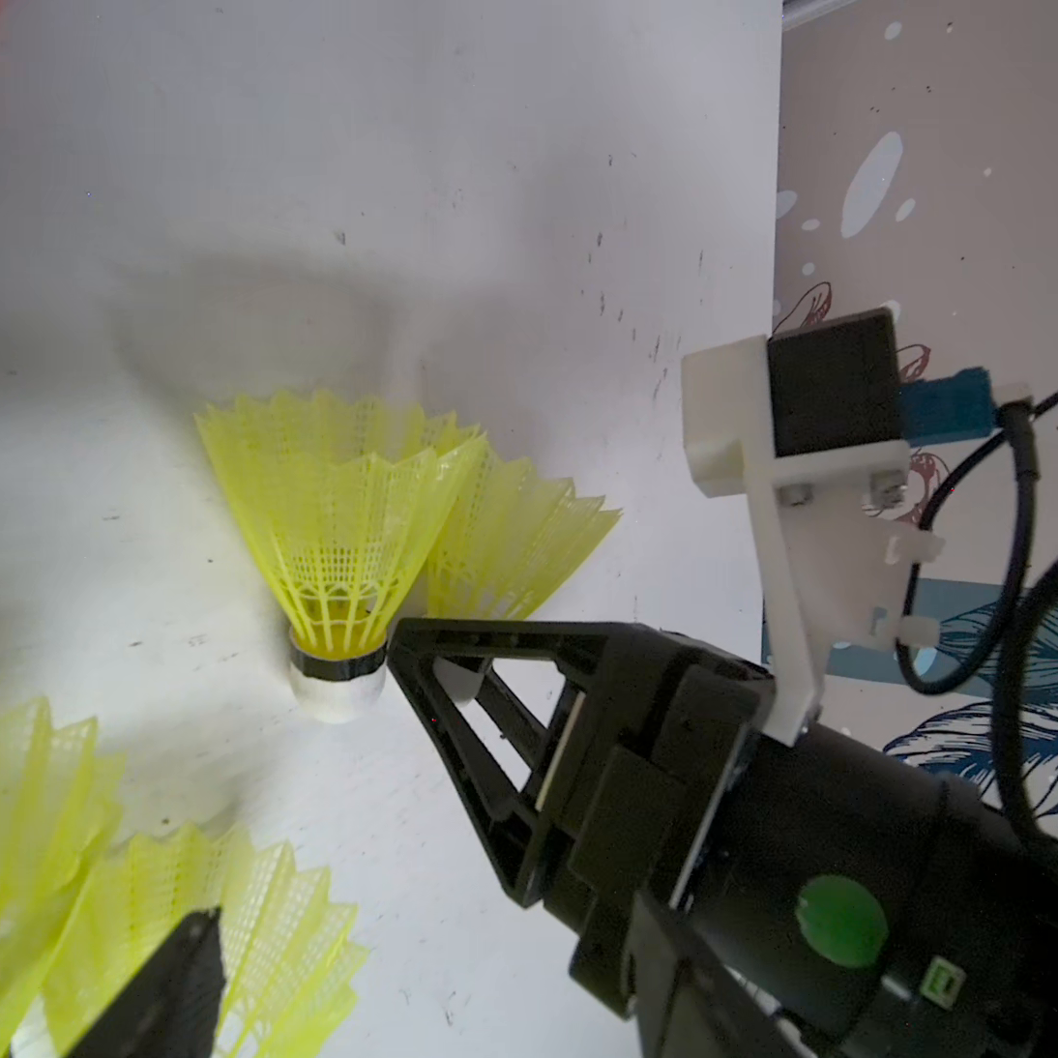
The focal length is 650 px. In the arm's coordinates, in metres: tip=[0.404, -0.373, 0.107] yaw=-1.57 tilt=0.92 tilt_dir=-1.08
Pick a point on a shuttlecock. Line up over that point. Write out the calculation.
Shuttlecock: pixel (111, 936)
Going straight down, the gripper lands at: (155, 780)
Gap right in the image ≈ -0.012 m
Gap up in the image ≈ -0.030 m
Image right, in the arm's axes = (cos(yaw), sin(yaw)) = (cos(-1.57), sin(-1.57)) = (0.001, -1.000)
Image up, in the arm's axes = (-sin(yaw), cos(yaw)) = (1.000, 0.001)
Move = gap right × image right + gap up × image up = -0.012 × (0.001, -1.000) + (-0.030) × (1.000, 0.001) = (-0.030, 0.012) m
Target = tip + move = (0.404, -0.373) + (-0.030, 0.012) = (0.374, -0.361) m
Length of the move = √((-0.030)² + 0.012²) = 0.032 m
Lined up already (within 0.02 m)? 0.032 ≥ 0.02, so no
